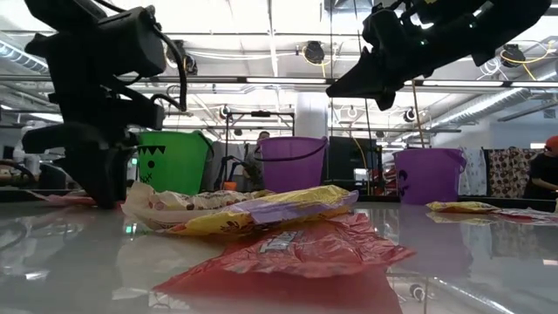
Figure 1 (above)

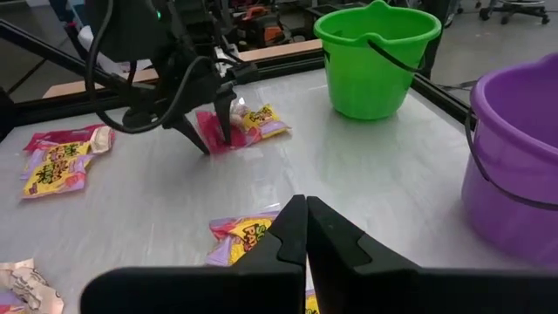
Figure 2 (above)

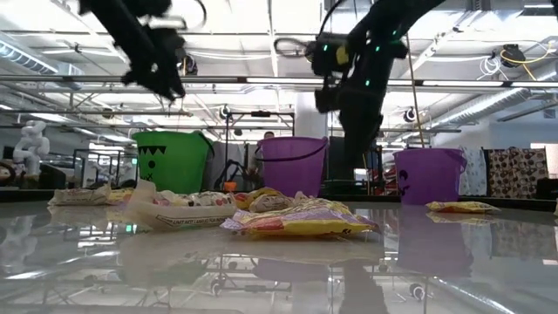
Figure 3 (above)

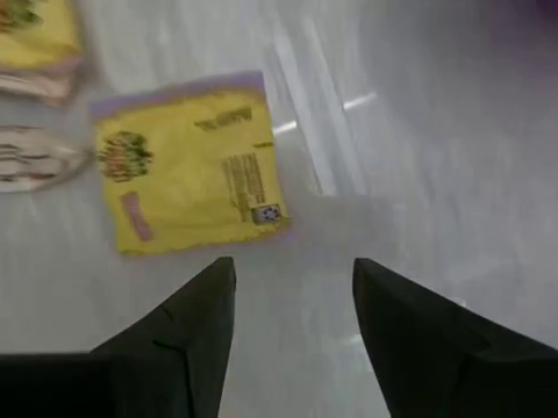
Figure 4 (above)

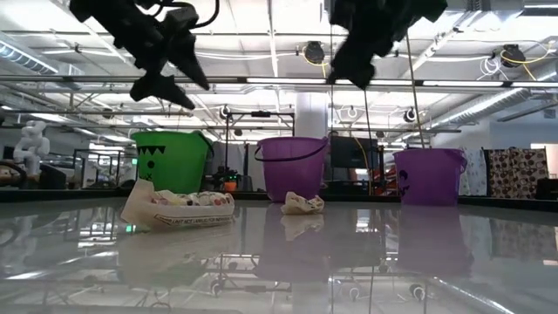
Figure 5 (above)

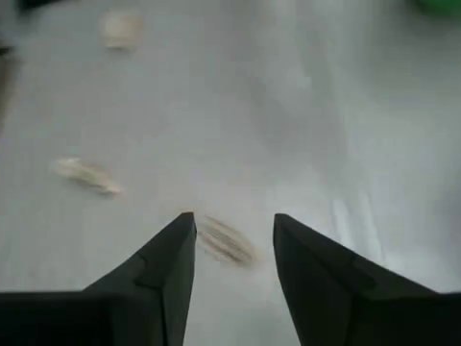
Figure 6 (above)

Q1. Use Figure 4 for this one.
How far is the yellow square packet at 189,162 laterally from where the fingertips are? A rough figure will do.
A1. Roughly 4 centimetres left for the yellow square packet at 189,162.

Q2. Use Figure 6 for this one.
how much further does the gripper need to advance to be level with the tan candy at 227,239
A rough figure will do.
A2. 16 centimetres or so.

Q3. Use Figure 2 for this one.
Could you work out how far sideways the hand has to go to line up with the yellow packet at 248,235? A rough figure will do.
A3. Roughly 4 centimetres left.

